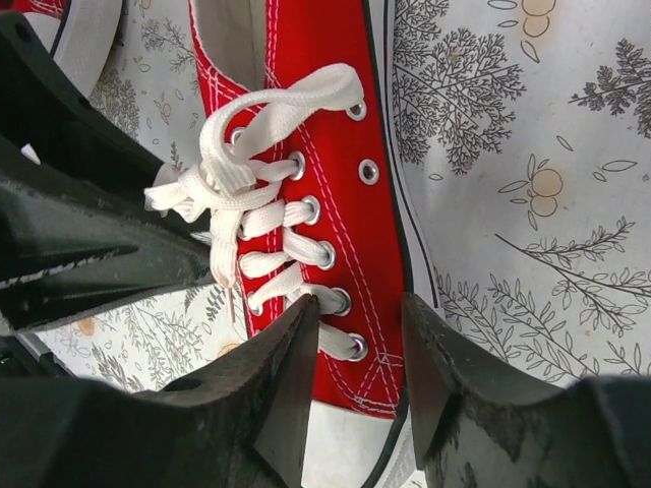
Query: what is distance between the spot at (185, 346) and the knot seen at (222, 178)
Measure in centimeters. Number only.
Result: 17.6
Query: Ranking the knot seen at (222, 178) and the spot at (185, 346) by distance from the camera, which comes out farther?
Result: spot at (185, 346)
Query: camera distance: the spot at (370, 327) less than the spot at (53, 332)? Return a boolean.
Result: true
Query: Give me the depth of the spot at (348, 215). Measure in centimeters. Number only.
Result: 14.5
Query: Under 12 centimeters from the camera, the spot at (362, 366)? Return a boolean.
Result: false
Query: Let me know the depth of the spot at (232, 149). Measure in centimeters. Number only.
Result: 14.0
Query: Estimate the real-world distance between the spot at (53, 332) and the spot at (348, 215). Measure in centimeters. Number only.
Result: 36.4
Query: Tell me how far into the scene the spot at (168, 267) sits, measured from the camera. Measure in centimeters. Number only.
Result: 18.2
